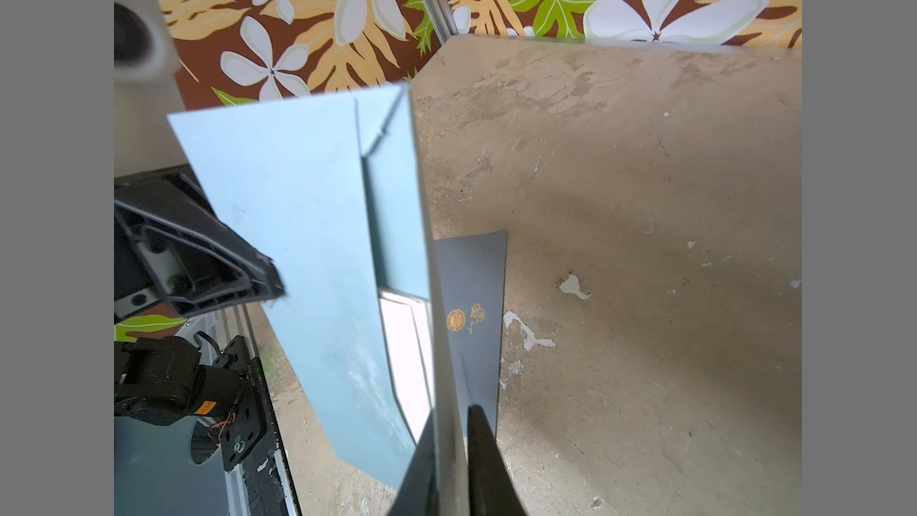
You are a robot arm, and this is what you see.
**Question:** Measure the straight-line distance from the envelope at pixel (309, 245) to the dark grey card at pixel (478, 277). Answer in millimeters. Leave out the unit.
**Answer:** 266

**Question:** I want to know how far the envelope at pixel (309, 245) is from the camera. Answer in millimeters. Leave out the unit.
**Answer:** 110

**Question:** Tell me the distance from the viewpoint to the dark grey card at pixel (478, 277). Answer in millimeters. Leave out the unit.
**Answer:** 362

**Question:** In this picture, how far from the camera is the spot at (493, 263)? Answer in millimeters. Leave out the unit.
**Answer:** 362

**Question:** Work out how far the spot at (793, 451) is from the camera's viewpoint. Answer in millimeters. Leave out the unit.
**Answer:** 198

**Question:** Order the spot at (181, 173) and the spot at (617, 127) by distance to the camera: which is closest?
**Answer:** spot at (181, 173)

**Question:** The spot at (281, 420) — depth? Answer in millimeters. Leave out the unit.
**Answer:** 401

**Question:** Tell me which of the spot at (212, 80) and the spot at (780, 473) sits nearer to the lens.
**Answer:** spot at (780, 473)

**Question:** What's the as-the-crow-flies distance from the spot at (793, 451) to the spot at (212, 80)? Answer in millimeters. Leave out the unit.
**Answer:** 824

